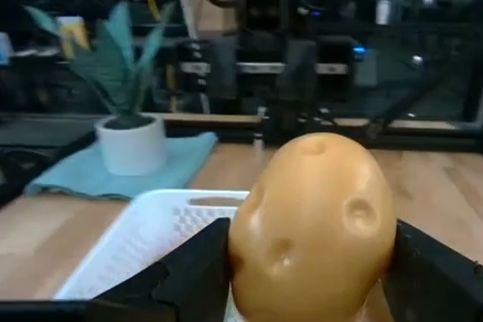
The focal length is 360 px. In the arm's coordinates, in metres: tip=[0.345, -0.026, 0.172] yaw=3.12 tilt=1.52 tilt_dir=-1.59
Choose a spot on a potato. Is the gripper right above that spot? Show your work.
Potato: pixel (312, 234)
Where the gripper would land: (307, 236)
Gap right in the image ≈ -0.001 m
Gap up in the image ≈ -0.024 m
Image right, in the arm's axes = (cos(yaw), sin(yaw)) = (cos(3.12), sin(3.12)) = (-1.000, 0.022)
Image up, in the arm's axes = (-sin(yaw), cos(yaw)) = (-0.022, -1.000)
Move = gap right × image right + gap up × image up = -0.001 × (-1.000, 0.022) + (-0.024) × (-0.022, -1.000) = (0.002, 0.024) m
New position = tip + move = (0.345, -0.026) + (0.002, 0.024) = (0.347, -0.002) m
Length of the move = √(0.002² + 0.024²) = 0.024 m
Lined up (within 0.02 m)? 0.024 ≥ 0.02, so no
